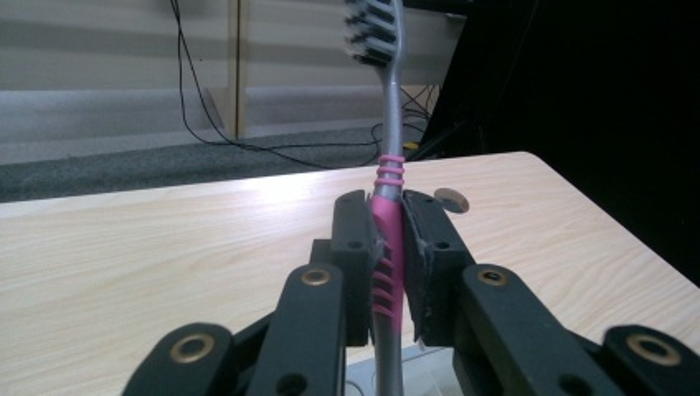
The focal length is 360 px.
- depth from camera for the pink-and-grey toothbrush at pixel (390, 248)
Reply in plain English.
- The pink-and-grey toothbrush at pixel (390, 248) is at a depth of 0.10 m.
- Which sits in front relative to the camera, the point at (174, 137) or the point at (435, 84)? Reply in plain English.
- Looking at the point at (174, 137) and the point at (435, 84), what sits nearer the lens is the point at (174, 137).
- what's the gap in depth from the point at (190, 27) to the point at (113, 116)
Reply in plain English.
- The depth of the point at (113, 116) exceeds that of the point at (190, 27) by 0.19 m.
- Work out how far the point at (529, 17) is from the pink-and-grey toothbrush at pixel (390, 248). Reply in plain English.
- distance from the point at (529, 17) to the pink-and-grey toothbrush at pixel (390, 248) is roughly 1.33 m
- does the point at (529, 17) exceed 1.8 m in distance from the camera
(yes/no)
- no
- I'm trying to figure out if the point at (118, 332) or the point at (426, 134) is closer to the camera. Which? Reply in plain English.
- Between the point at (118, 332) and the point at (426, 134), the lens is nearest to the point at (118, 332).
